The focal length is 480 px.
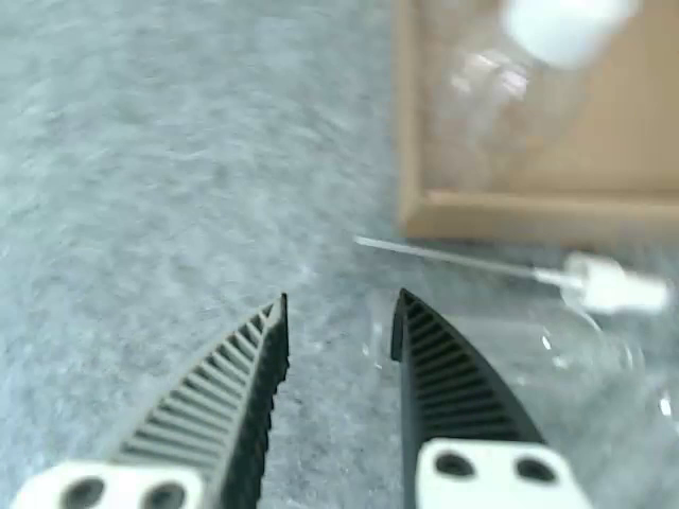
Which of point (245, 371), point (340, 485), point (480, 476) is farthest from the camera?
point (340, 485)

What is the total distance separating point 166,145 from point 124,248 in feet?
0.173

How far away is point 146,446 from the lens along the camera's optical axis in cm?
8.2

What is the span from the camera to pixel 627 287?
0.205 meters

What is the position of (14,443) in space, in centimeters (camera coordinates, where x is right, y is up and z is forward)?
(-13.7, -7.8, 20.1)

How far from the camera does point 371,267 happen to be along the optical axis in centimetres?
21.6

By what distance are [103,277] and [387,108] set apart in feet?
0.510

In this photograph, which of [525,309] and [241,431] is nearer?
[241,431]

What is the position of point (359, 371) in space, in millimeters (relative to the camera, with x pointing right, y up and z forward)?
(9, -49, 207)

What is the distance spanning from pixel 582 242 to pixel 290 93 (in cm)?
15.3

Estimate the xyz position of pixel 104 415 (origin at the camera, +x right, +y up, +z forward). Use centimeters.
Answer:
(-10.0, -6.7, 20.5)

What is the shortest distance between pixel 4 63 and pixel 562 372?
1.005 ft

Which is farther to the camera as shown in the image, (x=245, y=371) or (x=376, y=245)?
(x=376, y=245)

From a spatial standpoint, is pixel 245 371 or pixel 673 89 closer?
pixel 245 371

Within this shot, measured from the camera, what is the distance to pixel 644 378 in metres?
0.200

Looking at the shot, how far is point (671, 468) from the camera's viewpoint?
7.55 inches

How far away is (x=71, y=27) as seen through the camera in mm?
246

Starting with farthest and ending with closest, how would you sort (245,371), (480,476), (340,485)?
(340,485) → (245,371) → (480,476)

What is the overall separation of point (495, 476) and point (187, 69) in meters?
0.231

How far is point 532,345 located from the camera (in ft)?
0.677

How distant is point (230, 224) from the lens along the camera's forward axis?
8.72 inches

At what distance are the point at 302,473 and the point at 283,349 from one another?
9.3cm

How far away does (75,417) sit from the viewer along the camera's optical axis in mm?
205
